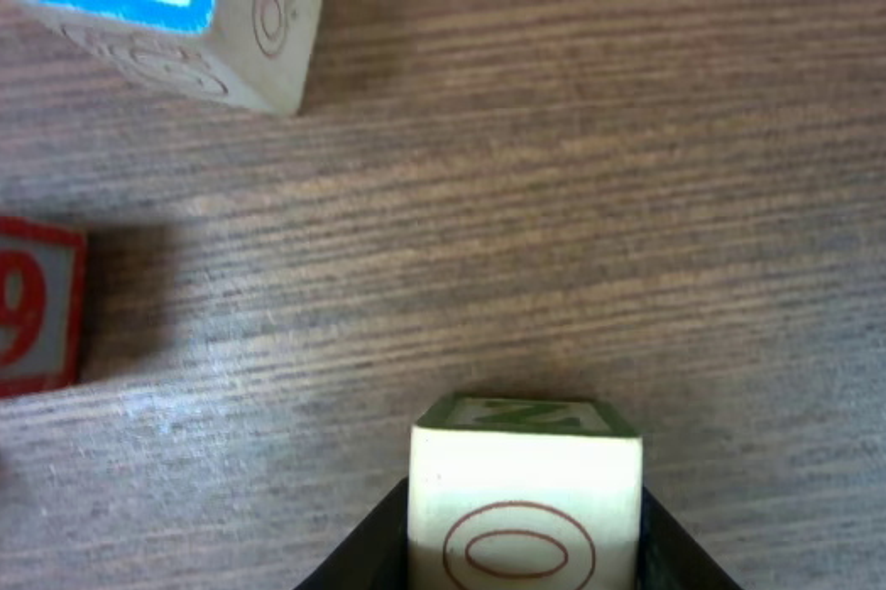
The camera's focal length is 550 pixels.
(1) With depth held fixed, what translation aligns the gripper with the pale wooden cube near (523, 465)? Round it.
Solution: right 0 cm / up 2 cm
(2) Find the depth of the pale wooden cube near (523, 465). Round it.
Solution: 7 cm
